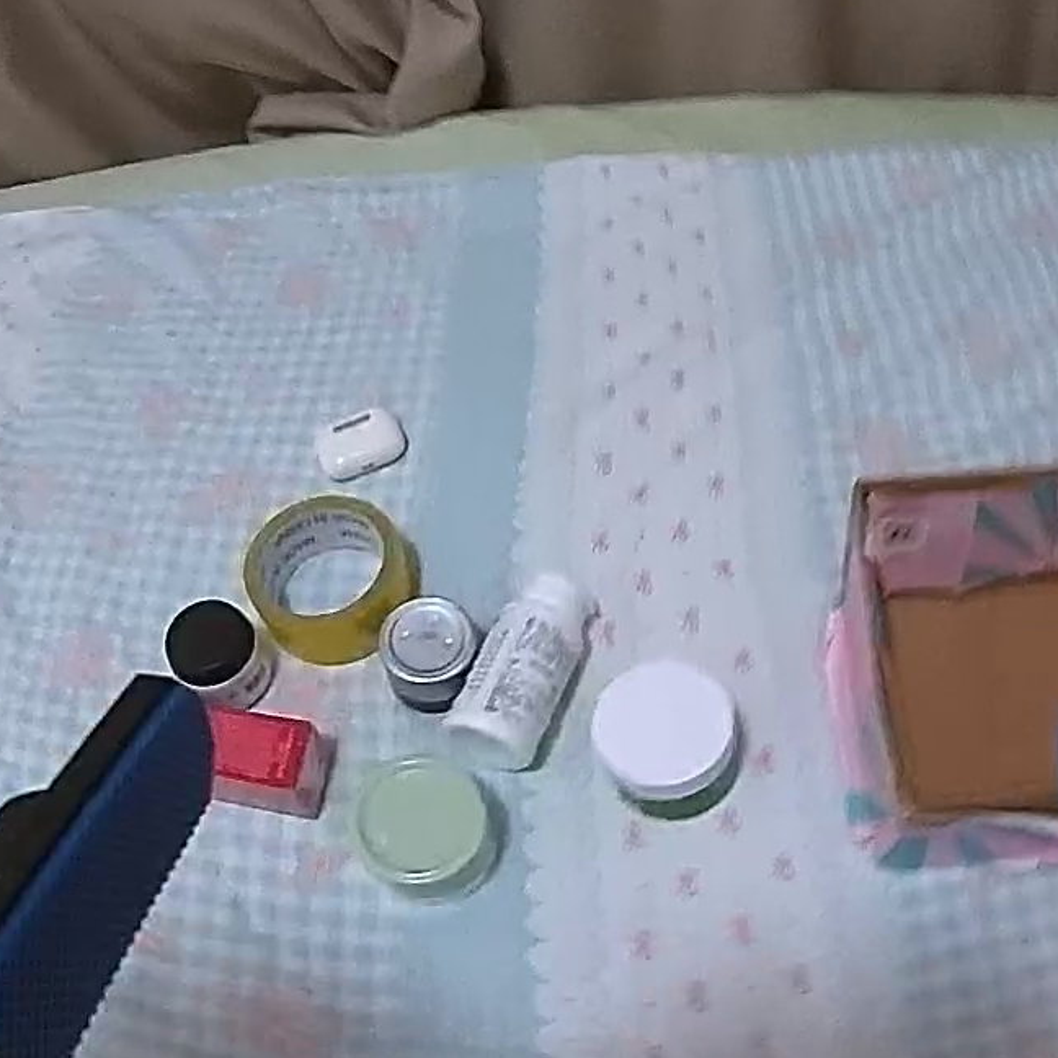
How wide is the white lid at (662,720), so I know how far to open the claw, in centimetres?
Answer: 6.7 cm.
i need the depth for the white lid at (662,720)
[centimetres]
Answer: 46.0 cm.
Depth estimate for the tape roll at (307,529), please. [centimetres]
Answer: 58.2 cm.
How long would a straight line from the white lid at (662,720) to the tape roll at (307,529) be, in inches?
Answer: 10.0 in.
